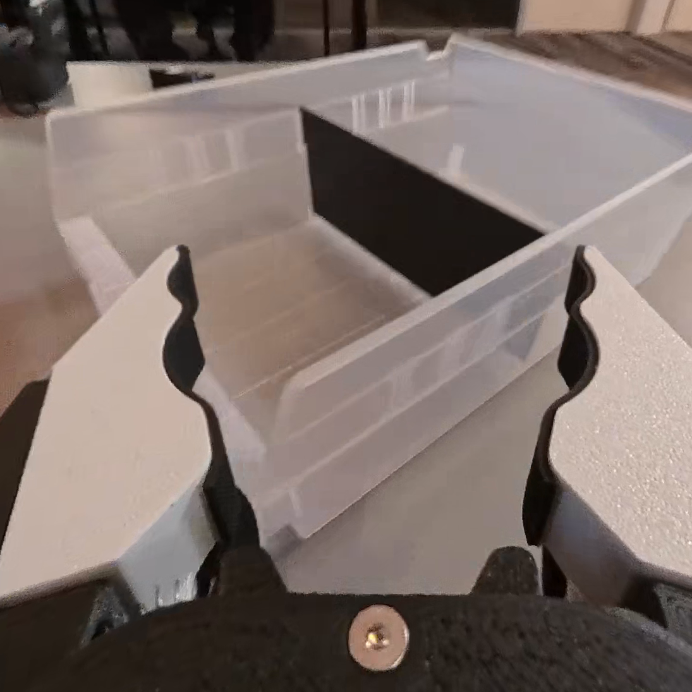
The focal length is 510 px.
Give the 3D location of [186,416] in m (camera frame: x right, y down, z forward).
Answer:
(-0.024, 0.010, 0.084)

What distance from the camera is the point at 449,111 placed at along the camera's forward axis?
368 mm

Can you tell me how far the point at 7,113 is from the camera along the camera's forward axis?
501 millimetres

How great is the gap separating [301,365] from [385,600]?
0.205m

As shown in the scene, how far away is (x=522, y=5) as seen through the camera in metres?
3.353

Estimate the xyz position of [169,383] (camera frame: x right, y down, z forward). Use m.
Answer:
(-0.029, 0.005, 0.090)

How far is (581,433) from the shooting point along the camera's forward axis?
0.076 metres

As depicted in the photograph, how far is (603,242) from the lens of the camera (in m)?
0.194

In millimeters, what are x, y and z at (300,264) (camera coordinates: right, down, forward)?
(-27, -54, 320)

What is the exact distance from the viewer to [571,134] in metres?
0.310

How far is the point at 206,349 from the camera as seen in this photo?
271 mm

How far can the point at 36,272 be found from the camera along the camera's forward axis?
12.51 inches

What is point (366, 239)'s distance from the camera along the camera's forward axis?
0.311 meters
